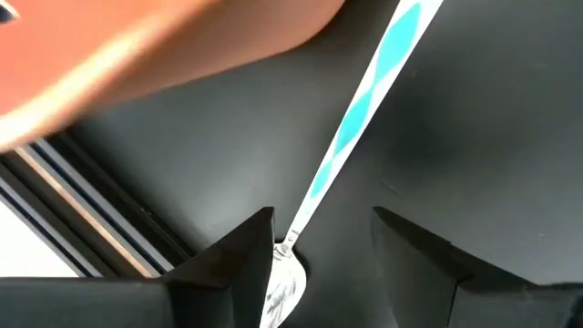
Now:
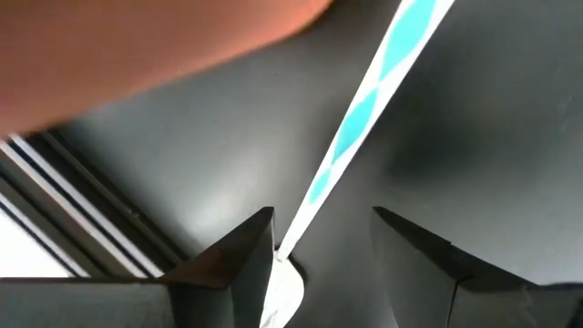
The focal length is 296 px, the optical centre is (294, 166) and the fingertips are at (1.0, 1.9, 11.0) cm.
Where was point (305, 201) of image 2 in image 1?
[307, 196]
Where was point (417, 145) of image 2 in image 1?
[410, 144]
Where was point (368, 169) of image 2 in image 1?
[366, 167]
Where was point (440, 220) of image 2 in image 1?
[433, 213]
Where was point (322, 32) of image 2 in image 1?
[323, 46]
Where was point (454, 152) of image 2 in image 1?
[443, 151]
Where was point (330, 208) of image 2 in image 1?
[331, 202]
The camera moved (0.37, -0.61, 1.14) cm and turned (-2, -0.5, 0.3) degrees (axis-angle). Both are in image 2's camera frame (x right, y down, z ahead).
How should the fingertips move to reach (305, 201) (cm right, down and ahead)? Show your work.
Same point in image 1: (307, 196)
Lens distortion: small
Without the rotation = (307, 196) rotated by (2, 0.5, -0.3) degrees = (310, 186)
Shift in y = 186 − 201 = -15 px
Pixels from centre = 186 − 166 = 20 px
Depth = (focal length × move down − pixels from centre × move ahead) / shift = (296 × (-0.61) − 20 × 1.14) / (-15) = (-180.56 − 22.8) / (-15) = -203.36 / (-15) = 13.6 cm
Right of the camera = (x − centre x) × depth / focal length = (305 − 294) × 13.6 / 296 = 0.5 cm
Down from the camera = (y − centre y) × depth / focal length = (201 − 166) × 13.6 / 296 = 1.6 cm
Offset = (right, down, depth) − fingertips = (0.5, 1.6, 13.6) − (1.0, 1.9, 11.0) = (-0.5, -0.3, 2.6) cm
Is that point where the fingertips would close? no
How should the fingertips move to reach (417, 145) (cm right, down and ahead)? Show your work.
Same point in image 1: (410, 144)
Lens distortion: small
Without the rotation = (410, 144) rotated by (2, 0.5, -0.3) degrees = (413, 133)
Shift in y = 133 − 145 = -12 px
Pixels from centre = 133 − 166 = -33 px
Depth = (focal length × move down − pixels from centre × move ahead) / shift = (296 × (-0.61) − (-33) × 1.14) / (-12) = (-180.56 − (-37.62)) / (-12) = -142.94 / (-12) = 11.9 cm
Right of the camera = (x − centre x) × depth / focal length = (417 − 294) × 11.9 / 296 = 4.9 cm
Down from the camera = (y − centre y) × depth / focal length = (145 − 166) × 11.9 / 296 = -0.8 cm
Offset = (right, down, depth) − fingertips = (4.9, -0.8, 11.9) − (1.0, 1.9, 11.0) = (3.9, -2.7, 0.9) cm
Is that point where the fingertips would close? no
